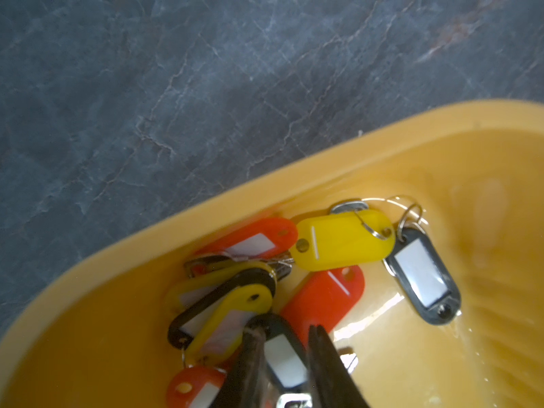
| hand lateral shift for the black-tagged key at (x=414, y=262) | 6 centimeters right |
| the red tag at (x=332, y=291) distance from fingertips | 3 centimeters |
| the black-tagged key at (x=414, y=262) depth estimate | 10 centimeters |
